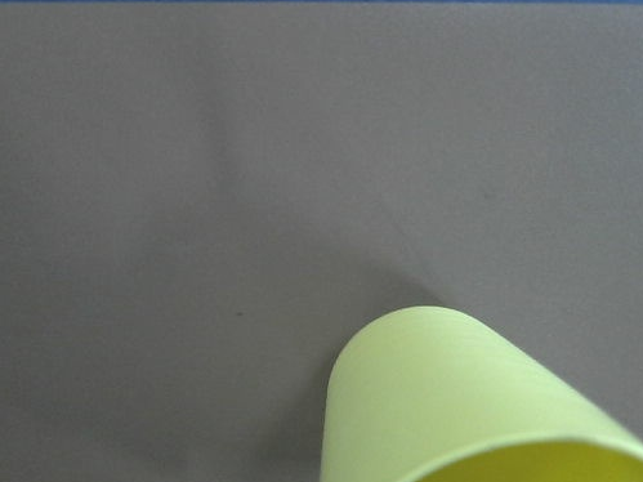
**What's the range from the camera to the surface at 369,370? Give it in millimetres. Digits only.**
166

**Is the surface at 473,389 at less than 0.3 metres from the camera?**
yes

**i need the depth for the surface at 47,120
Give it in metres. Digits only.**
0.170

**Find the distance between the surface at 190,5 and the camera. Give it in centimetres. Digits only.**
17.4

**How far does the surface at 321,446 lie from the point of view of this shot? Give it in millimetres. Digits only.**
188

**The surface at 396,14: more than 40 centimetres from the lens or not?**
no

